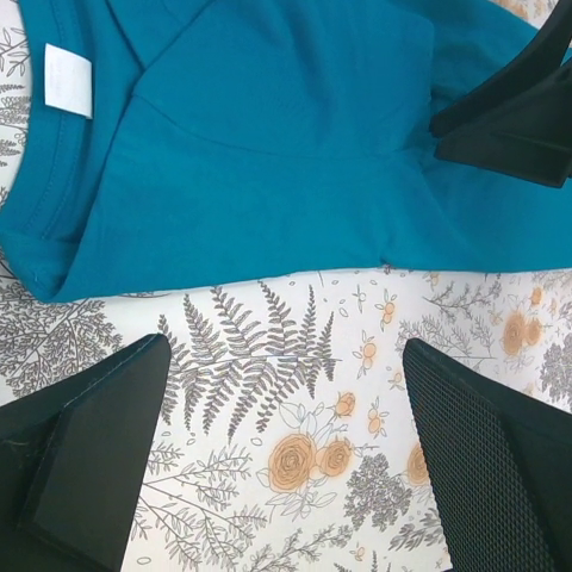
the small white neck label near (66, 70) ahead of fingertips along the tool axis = 0.13 m.
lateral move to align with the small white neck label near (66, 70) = Left: 0.10 m.
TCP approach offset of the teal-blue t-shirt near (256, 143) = 0.16 m.
